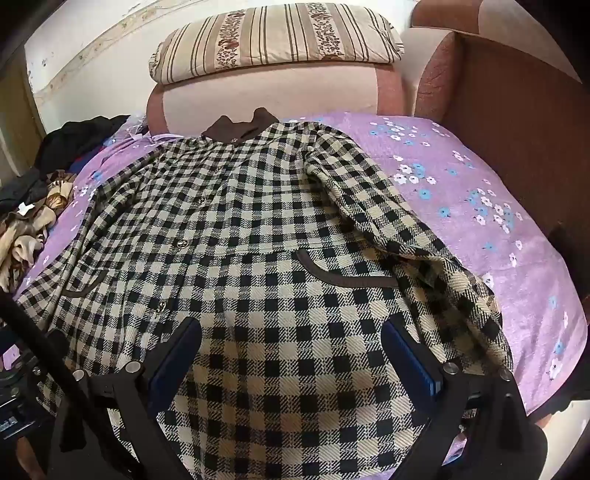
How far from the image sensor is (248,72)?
45.5cm

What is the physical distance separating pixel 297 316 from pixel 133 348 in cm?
15.7

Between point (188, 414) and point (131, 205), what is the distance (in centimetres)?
34.9

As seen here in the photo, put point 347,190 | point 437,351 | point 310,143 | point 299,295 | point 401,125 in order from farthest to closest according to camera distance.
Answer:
point 401,125 > point 310,143 > point 347,190 > point 299,295 > point 437,351

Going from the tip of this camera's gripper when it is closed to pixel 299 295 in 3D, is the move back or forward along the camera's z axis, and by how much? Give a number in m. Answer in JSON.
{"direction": "forward", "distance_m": 0.068}

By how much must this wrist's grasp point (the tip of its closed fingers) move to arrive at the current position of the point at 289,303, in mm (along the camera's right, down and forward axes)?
(-3, 6, 63)

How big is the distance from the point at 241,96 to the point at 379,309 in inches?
23.85

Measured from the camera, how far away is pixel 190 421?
127 millimetres

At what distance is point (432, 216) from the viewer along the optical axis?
0.833 ft

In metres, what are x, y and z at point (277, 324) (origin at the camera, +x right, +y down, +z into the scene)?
(-0.011, 0.057, 0.179)

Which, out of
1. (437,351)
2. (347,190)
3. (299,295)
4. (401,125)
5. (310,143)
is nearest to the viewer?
(437,351)

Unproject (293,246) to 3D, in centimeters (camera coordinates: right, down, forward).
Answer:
(0.2, -0.7, 23.6)

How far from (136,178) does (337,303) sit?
406mm

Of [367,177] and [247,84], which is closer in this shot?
[367,177]

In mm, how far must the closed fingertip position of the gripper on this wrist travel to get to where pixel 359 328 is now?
68

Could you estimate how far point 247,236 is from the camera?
0.256 m

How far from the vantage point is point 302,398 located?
0.449 ft

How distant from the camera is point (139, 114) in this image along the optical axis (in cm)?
57.7

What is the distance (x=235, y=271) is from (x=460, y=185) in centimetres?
37.6

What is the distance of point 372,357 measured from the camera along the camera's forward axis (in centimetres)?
14.9

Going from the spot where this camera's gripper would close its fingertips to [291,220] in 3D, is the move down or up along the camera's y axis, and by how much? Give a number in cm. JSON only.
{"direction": "up", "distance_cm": 7.6}

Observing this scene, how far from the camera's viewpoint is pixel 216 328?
0.182 m

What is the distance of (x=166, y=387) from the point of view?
0.065 metres

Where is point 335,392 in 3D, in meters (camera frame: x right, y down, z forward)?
(0.031, 0.097, 0.136)

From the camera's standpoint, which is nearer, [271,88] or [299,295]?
[299,295]

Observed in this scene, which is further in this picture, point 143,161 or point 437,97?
point 437,97

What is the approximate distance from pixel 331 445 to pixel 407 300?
0.132m
